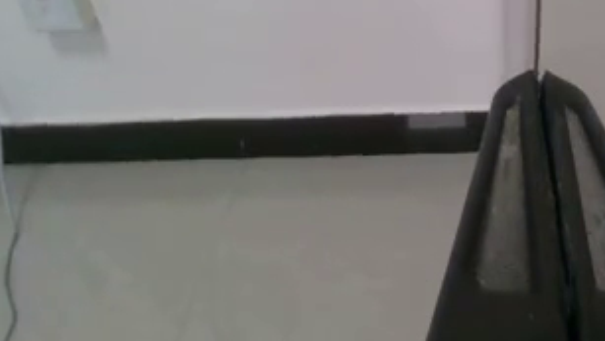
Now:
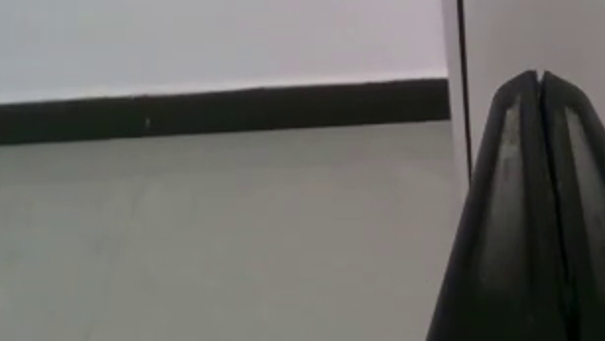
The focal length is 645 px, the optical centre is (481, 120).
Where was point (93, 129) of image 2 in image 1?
[199, 147]
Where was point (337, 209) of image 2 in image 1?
[407, 216]
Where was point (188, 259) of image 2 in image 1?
[279, 252]
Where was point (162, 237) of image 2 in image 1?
[256, 235]
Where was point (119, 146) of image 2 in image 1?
[217, 164]
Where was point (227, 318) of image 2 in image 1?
[314, 299]
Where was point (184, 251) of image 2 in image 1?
[275, 246]
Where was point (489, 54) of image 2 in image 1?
[563, 41]
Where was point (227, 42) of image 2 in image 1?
[323, 72]
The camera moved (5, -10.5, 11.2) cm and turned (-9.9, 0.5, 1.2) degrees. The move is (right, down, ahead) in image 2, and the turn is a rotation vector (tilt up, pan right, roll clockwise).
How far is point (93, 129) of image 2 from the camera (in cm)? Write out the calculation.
In image 1: (199, 147)
Lens distortion: small
Without the rotation = (199, 147) rotated by (9.9, -0.5, -1.2) degrees = (190, 41)
Parallax in x = 190 - 93 = 97 px
Pixels from centre = 190 - 481 = -291 px
Depth = (focal length × move right - pixels from centre × move ahead) / parallax = (645 × 5 - (-291) × 11.2) / 97 = (3225 - (-3259.2)) / 97 = 6484.2 / 97 = 66.8 cm
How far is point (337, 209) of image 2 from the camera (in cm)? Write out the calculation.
In image 1: (407, 216)
Lens distortion: small
Without the rotation = (407, 216) rotated by (9.9, -0.5, -1.2) degrees = (403, 105)
Parallax in y = 105 - 209 = -104 px
Pixels from centre = 105 - 120 = -15 px
Depth = (focal length × move down - pixels from centre × move ahead) / parallax = (645 × (-10.5) - (-15) × 11.2) / (-104) = (-6772.5 - (-168)) / (-104) = -6604.5 / (-104) = 63.5 cm
